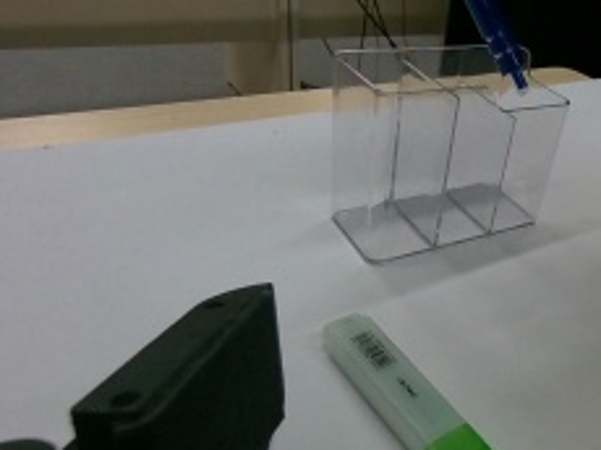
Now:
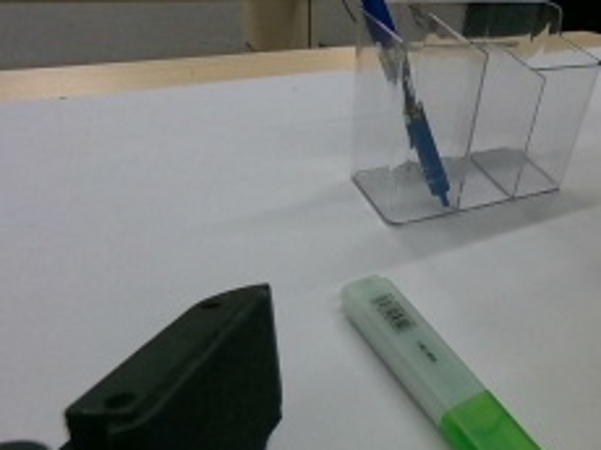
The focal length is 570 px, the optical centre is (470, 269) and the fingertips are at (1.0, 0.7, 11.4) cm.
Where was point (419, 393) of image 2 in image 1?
[400, 428]
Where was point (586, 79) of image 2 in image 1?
[556, 118]
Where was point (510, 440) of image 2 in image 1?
out of view
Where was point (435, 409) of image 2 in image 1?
[415, 444]
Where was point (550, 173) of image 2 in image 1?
[525, 208]
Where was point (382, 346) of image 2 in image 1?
[363, 384]
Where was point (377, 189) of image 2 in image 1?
[357, 228]
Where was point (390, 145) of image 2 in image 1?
[369, 184]
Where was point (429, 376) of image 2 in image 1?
[409, 411]
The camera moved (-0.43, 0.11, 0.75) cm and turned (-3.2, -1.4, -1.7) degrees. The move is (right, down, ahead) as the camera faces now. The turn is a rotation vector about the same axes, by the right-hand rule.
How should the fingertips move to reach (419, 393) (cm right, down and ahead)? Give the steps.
In image 1: (400, 428)
Lens distortion: small
Without the rotation = (400, 428) rotated by (3.2, 1.4, 1.7) degrees = (411, 392)
Parallax in x = 411 - 419 = -8 px, too small to triangulate
Estimated depth ≈ 22.2 cm
Right of the camera = (x - centre x) * depth / focal length = (419 - 470) * 22.2 / 570 = -2.0 cm
Down from the camera = (y - centre y) * depth / focal length = (393 - 269) * 22.2 / 570 = 4.8 cm
Offset = (right, down, depth) - fingertips = (-2.0, 4.8, 22.2) - (1.0, 0.7, 11.4) = (-3.0, 4.1, 10.8) cm
Between the fingers? no
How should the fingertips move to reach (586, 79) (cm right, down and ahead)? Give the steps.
In image 1: (556, 118)
Lens distortion: small
Without the rotation = (556, 118) rotated by (3.2, 1.4, 1.7) degrees = (577, 86)
Parallax in x = 577 - 586 = -9 px, too small to triangulate
Estimated depth ≈ 32.2 cm
Right of the camera = (x - centre x) * depth / focal length = (586 - 470) * 32.2 / 570 = 6.6 cm
Down from the camera = (y - centre y) * depth / focal length = (79 - 269) * 32.2 / 570 = -10.7 cm
Offset = (right, down, depth) - fingertips = (6.6, -10.7, 32.2) - (1.0, 0.7, 11.4) = (5.6, -11.4, 20.8) cm
Between the fingers? no
